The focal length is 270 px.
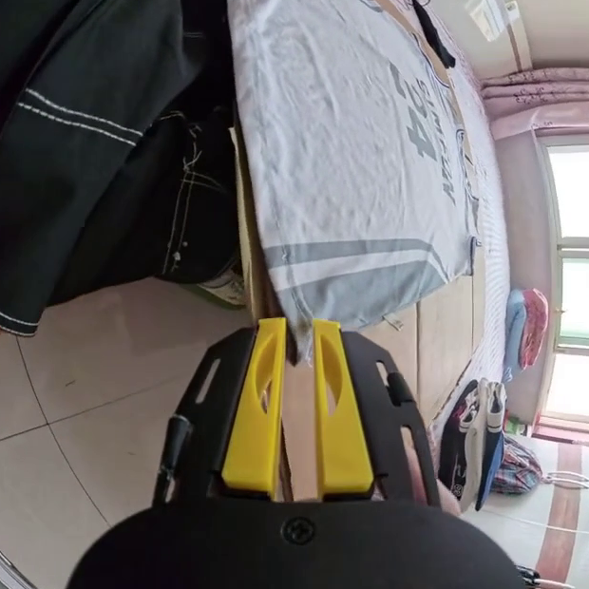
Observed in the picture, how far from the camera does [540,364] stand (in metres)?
1.703

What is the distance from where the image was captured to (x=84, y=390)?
59.0cm

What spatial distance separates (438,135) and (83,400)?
45.43 inches

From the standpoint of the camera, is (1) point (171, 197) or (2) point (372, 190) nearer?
(1) point (171, 197)

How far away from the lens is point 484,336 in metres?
1.023

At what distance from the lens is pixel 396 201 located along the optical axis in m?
0.342

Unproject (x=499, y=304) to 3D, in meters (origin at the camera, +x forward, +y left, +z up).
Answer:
(1.373, -1.260, -0.028)

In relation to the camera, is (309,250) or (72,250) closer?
(72,250)

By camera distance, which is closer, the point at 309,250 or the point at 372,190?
the point at 309,250

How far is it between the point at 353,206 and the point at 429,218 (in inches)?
9.21

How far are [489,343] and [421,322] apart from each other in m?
1.130

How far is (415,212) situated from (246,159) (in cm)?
29.5

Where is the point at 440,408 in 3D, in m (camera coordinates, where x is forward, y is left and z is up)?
(0.503, -0.323, -0.245)

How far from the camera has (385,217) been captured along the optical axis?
0.319 meters

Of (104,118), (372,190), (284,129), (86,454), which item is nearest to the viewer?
(104,118)

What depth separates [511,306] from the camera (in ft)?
5.408

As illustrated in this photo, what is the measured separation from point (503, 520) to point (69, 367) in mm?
2479

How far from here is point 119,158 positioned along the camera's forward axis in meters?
0.135

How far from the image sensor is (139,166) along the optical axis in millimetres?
161

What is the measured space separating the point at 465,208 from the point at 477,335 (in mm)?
452

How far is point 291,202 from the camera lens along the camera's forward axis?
21.9 centimetres

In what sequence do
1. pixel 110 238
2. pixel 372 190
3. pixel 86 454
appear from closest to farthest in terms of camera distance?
pixel 110 238 < pixel 372 190 < pixel 86 454

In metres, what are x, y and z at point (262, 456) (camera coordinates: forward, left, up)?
(0.061, 0.008, -0.041)
